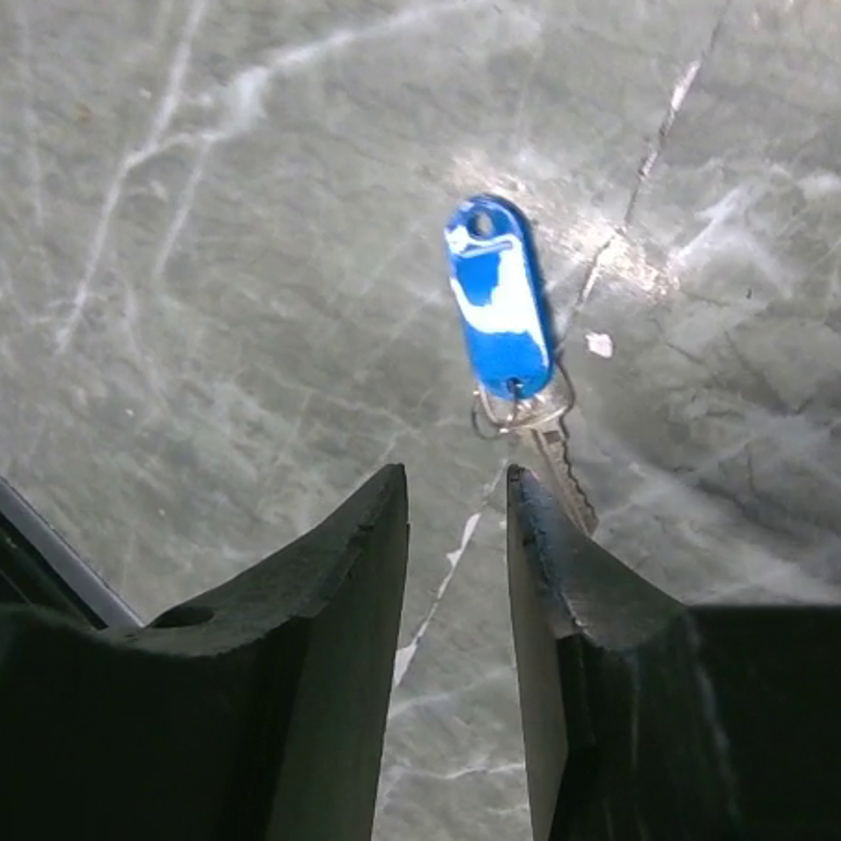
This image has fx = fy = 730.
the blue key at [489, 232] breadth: 2.1 cm
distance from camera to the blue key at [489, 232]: 17.0 cm
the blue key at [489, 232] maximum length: 4.9 cm
